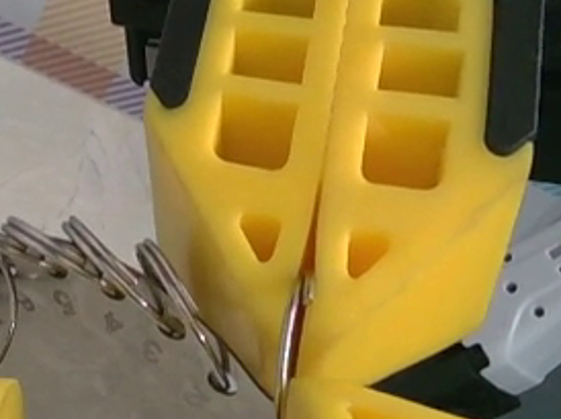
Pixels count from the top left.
Operator: Let me know the depth of point <349, 97>. (in cm) Roughly is fine. Say it as you would aloud.
Robot: eleven centimetres
Operator: How far from the camera would you say point <351, 127> is? (in cm) Roughly is fine. Say it as you would aloud.
Robot: eleven centimetres
Operator: How far from point <252, 330> is point <136, 236>? (in cm) Roughly is fine. Say it as you would aloud.
Robot: fifty-one centimetres
Operator: Given 7 centimetres, is point <314, 256> nearer the camera than that? True or false?
Robot: false
Operator: How far does point <314, 256> sit from point <430, 166>? (in cm) Roughly is fine. Say it as you would aloud.
Robot: two centimetres
Operator: Is point <430, 166> nearer than 20 centimetres to the camera or not? True or false?
Robot: true
